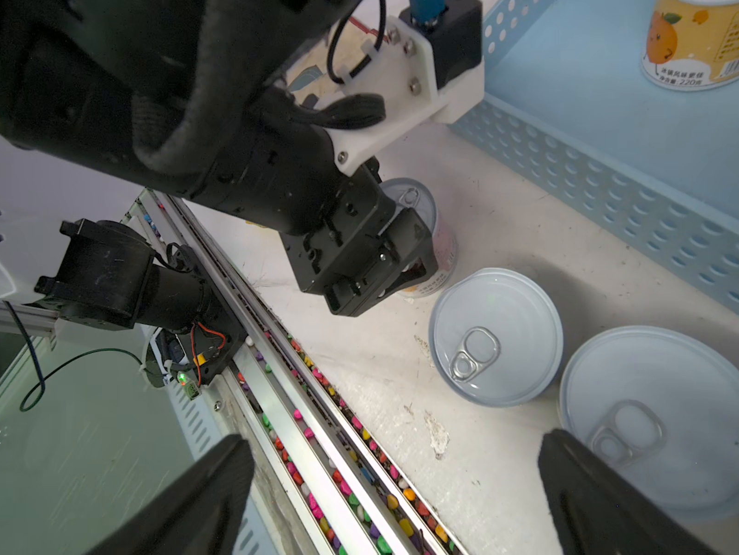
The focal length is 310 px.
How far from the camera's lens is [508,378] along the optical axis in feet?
0.548

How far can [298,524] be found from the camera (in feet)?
0.881

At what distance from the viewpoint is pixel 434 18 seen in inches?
5.43

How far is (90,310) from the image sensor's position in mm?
296

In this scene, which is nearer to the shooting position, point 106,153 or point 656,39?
point 106,153

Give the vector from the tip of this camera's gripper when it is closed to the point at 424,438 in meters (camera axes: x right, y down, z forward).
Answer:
(0.035, 0.065, 0.141)

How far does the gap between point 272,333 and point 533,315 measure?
0.925 ft

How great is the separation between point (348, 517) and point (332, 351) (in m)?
0.123

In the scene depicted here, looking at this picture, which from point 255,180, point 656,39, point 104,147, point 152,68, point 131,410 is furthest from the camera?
point 131,410

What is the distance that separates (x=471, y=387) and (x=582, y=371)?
0.057 m

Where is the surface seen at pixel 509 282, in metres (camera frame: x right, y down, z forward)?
(0.085, 0.003, 0.181)

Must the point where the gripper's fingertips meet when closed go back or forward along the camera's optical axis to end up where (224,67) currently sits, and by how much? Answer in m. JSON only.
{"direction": "back", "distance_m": 0.025}

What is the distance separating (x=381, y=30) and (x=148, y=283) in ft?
1.064

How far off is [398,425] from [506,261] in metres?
0.151

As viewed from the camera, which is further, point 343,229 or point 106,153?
point 343,229

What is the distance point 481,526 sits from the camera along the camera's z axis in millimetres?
204

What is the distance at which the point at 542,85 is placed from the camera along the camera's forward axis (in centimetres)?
27.2

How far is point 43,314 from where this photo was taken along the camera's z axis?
582 mm

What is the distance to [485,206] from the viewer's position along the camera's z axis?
26.8 cm

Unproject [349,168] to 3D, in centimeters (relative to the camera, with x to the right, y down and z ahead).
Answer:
(-0.9, -5.1, 15.4)

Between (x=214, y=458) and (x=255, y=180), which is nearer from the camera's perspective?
(x=214, y=458)

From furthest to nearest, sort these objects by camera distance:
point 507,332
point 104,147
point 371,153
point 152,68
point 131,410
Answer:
point 131,410 → point 507,332 → point 371,153 → point 104,147 → point 152,68

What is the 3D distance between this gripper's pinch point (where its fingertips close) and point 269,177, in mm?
108

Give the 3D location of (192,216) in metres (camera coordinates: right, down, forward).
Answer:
(-0.271, -0.089, 0.502)

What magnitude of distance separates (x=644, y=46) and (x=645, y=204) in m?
0.183

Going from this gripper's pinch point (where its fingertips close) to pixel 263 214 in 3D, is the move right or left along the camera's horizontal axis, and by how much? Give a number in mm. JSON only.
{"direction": "left", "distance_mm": 56}

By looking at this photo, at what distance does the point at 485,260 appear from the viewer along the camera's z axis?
0.254 metres
